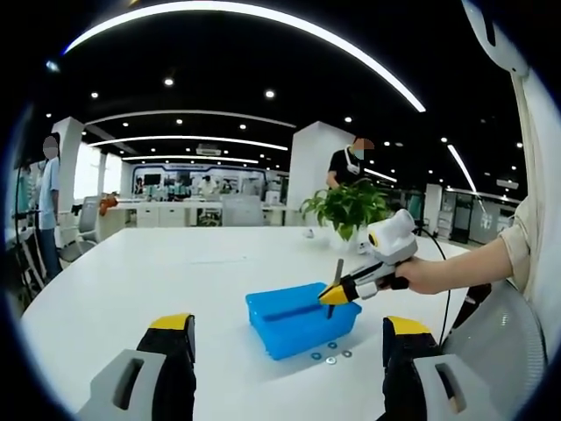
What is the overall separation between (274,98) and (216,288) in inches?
134.97

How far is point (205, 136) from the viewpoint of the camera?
4.280 m

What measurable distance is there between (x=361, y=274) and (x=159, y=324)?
12.00 inches

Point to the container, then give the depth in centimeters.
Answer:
[302,318], 32.1 centimeters

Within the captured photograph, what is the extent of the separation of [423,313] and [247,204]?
72.21 inches

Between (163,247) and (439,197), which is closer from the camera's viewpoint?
(163,247)

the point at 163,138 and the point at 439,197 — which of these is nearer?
the point at 163,138

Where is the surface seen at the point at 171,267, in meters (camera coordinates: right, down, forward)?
(-0.355, 0.116, 0.460)

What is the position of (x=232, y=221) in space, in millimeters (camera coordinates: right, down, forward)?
(-580, -66, 1787)

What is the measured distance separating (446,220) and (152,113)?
8.218 meters

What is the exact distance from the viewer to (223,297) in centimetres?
36.6

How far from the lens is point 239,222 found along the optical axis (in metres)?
1.837

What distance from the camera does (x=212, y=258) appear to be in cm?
58.3

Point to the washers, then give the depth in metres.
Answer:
(330,359), 0.221 metres

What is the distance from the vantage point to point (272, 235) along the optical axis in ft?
3.332

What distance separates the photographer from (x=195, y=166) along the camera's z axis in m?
4.746

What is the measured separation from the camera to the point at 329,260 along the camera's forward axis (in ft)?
2.230

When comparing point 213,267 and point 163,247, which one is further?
point 163,247

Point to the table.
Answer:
(132, 273)

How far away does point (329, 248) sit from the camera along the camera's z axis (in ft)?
2.782
